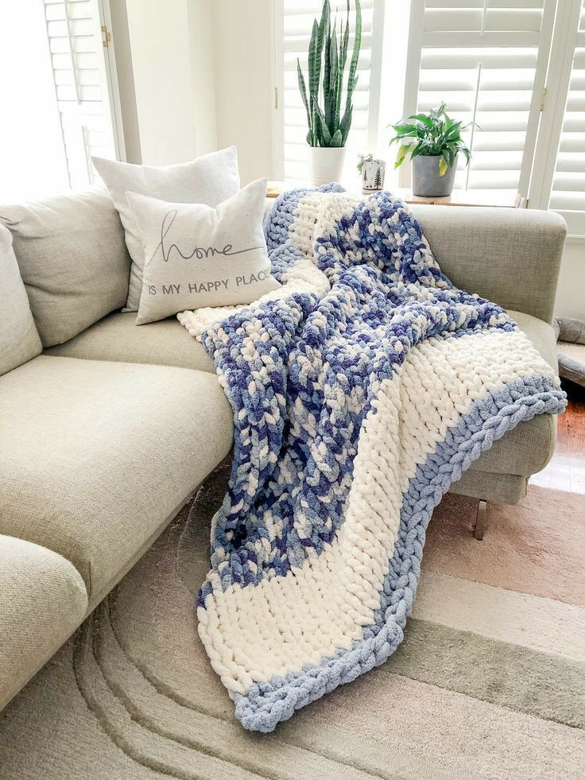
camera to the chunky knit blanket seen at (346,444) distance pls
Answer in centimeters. 210.5 centimeters.
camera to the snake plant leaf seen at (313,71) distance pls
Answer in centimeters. 314.1 centimeters.
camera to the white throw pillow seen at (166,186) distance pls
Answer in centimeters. 248.6 centimeters.
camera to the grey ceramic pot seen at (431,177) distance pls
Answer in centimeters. 300.8 centimeters.
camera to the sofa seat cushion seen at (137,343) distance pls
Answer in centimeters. 232.7 centimeters.
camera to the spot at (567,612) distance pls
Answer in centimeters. 204.8 centimeters.
